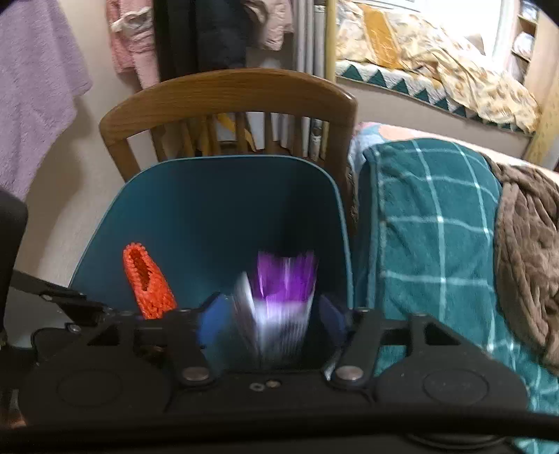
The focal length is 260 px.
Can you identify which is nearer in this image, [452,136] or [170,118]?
[170,118]

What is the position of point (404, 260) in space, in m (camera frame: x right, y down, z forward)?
(0.197, 0.034, 0.361)

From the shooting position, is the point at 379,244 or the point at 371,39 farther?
the point at 371,39

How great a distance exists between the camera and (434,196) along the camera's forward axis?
385mm

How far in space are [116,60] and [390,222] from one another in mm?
1075

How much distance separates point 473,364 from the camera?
0.05 meters

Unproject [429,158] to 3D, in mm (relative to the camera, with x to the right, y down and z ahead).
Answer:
(314, -162, 444)

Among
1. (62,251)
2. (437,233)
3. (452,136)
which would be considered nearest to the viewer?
(437,233)

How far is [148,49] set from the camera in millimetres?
688

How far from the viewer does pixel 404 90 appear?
1.12 metres

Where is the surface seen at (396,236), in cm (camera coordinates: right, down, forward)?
(19.5, -0.3, 38.7)

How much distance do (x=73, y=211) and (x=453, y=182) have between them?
3.350 feet

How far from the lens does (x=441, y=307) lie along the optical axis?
30.8 centimetres

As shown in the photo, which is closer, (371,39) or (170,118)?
(170,118)

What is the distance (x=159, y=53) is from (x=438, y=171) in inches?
37.67

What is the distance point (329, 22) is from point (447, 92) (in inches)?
30.70

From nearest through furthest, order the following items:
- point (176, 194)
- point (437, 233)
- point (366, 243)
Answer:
point (176, 194) → point (437, 233) → point (366, 243)

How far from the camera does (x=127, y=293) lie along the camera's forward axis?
0.787 ft

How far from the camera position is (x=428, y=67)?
1004 mm

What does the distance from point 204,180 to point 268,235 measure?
0.11 m

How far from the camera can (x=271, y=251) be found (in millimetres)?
355

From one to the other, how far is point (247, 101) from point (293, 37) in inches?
33.97

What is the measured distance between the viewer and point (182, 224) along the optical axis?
1.057 feet
